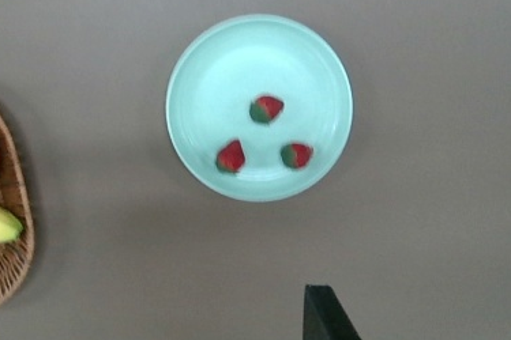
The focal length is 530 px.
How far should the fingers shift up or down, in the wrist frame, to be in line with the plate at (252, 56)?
70 millimetres up
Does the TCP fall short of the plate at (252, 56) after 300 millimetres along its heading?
yep
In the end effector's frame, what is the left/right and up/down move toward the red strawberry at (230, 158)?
61 millimetres to the right; 38 millimetres down
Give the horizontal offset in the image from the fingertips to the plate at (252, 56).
85 millimetres to the right
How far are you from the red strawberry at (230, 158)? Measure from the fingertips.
approx. 405 millimetres
